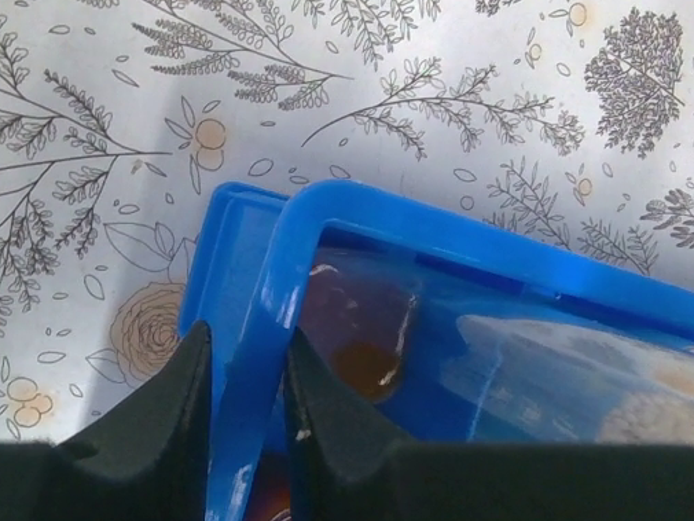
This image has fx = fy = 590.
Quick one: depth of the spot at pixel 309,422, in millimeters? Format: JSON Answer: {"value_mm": 87}
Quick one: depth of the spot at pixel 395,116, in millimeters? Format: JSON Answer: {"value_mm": 229}
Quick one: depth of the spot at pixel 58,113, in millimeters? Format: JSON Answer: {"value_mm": 175}
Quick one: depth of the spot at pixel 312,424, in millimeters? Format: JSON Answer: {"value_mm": 86}
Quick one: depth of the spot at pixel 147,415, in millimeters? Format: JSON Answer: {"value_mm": 85}
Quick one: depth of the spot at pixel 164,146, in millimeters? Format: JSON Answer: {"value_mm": 192}
